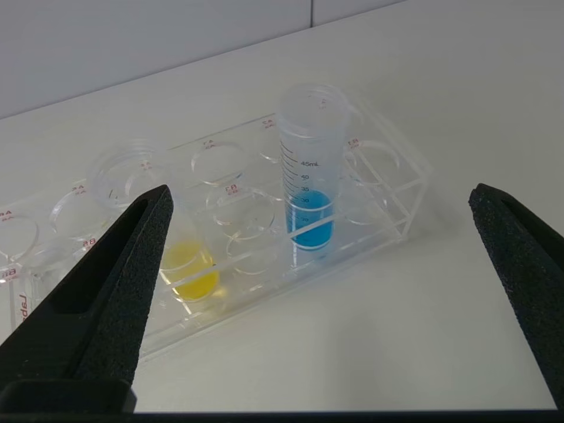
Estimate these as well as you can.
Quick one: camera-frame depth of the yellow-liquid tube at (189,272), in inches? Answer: ~8.0 inches
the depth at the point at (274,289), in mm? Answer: ~246 millimetres
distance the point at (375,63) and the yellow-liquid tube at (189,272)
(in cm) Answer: ~28.2 centimetres
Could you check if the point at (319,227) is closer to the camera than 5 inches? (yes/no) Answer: no
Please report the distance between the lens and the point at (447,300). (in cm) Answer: ~23.7 centimetres
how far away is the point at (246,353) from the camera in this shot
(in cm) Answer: ~22.5 centimetres
